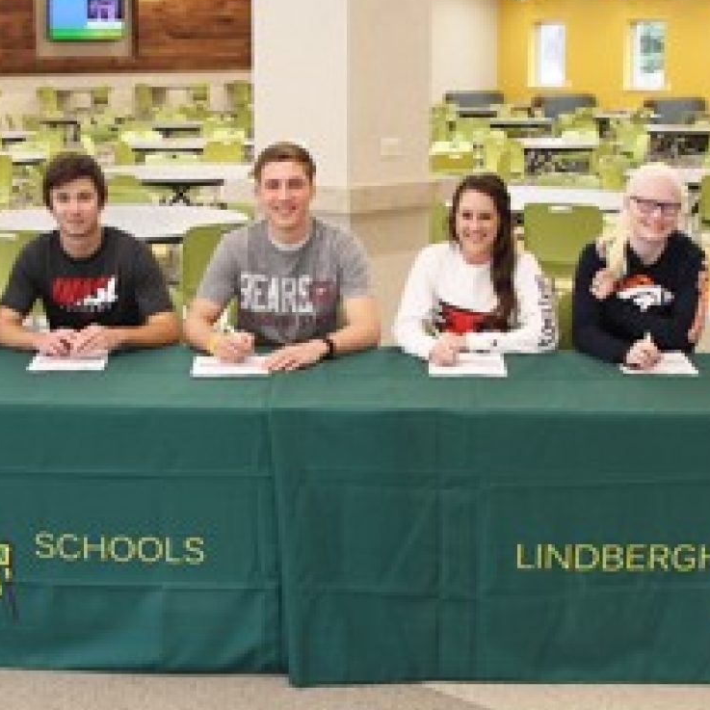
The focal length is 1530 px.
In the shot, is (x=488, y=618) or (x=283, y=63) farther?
(x=283, y=63)

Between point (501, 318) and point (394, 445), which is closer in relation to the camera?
point (394, 445)

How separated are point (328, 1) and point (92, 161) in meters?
3.16

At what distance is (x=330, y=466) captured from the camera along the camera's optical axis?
12.0ft

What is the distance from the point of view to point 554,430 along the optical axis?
3.61 metres

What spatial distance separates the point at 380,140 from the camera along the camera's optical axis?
302 inches

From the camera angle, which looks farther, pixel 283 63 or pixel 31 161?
pixel 31 161

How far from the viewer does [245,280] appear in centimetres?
460

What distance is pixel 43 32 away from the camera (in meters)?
21.2

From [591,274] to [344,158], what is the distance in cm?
317

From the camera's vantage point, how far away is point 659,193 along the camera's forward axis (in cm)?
433

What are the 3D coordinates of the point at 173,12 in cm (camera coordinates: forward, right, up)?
(2268, -269, 509)

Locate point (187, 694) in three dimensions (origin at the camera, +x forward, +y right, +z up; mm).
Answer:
(3780, -414, -837)

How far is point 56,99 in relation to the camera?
21187 mm

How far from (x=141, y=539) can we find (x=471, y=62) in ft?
74.1

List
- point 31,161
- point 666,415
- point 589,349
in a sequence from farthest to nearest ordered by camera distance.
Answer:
1. point 31,161
2. point 589,349
3. point 666,415

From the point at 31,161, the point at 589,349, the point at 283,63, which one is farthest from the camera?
the point at 31,161

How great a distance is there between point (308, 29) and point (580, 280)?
11.1 feet

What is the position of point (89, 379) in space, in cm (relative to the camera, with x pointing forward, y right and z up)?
(395, -69, -6)

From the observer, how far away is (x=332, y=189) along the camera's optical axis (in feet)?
24.7

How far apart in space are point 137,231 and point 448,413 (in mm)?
3850

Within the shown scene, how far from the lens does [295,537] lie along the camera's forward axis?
3.69 metres

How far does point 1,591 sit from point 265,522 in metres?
0.70
